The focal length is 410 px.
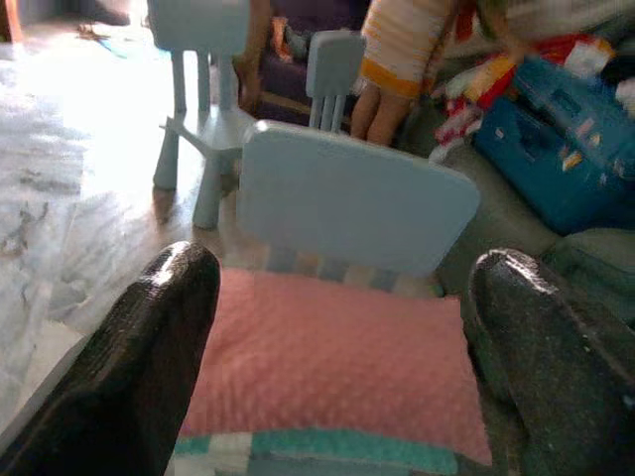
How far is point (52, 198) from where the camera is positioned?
1259 millimetres

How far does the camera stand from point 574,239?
2.891 ft

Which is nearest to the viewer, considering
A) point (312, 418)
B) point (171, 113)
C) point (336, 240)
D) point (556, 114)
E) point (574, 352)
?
point (574, 352)

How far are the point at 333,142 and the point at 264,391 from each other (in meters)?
0.336

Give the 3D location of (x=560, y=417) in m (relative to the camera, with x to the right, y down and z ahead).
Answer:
(0.041, 0.032, 0.070)

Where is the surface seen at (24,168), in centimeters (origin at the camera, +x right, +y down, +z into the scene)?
(-98.9, -22.9, 133.4)

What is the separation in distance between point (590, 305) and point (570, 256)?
0.950 meters

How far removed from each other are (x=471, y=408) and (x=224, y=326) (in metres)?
0.349

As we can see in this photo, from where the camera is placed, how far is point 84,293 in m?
1.029

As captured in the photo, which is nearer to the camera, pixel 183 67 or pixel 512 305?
pixel 512 305

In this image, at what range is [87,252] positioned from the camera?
1.133 meters

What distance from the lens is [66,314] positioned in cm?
96.9

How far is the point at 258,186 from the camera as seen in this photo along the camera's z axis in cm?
58.4

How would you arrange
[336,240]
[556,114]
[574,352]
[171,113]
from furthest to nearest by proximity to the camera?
[171,113] > [556,114] > [336,240] > [574,352]

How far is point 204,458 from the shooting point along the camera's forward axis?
0.476 metres

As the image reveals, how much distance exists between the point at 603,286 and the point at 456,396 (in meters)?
0.504

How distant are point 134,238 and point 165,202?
0.215m

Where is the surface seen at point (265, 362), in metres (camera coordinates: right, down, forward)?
(-0.070, 0.153, 0.493)

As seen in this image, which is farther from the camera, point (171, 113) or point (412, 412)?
point (171, 113)

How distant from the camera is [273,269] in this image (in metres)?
0.667

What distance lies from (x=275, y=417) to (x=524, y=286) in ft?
1.446

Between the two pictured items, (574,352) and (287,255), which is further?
(287,255)

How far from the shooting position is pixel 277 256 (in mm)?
654
